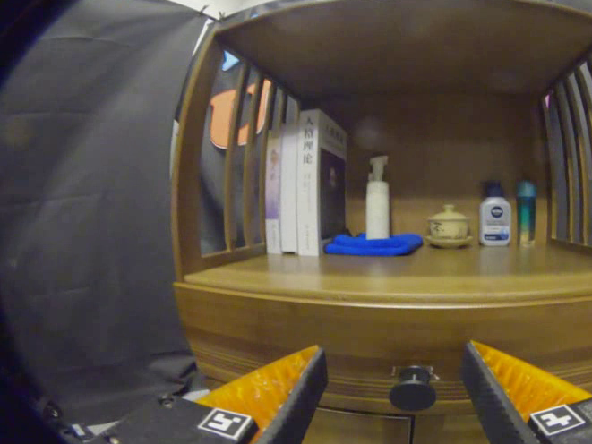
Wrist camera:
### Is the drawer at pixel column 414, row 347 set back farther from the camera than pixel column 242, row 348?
nope

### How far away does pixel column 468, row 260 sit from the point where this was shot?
33.1 cm

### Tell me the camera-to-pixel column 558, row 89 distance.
29.8 cm

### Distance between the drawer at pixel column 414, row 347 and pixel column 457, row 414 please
10.3 cm

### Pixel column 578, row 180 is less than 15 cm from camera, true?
nope

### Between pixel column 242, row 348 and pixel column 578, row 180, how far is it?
56.7 cm

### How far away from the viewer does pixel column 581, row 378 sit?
12.7 cm

